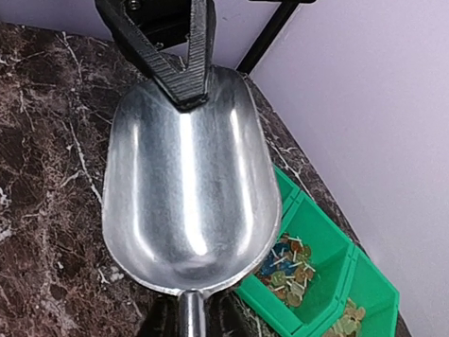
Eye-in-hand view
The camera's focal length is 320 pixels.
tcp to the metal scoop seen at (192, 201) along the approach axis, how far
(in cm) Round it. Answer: 4 centimetres.
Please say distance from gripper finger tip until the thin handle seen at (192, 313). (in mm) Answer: 17 millimetres.
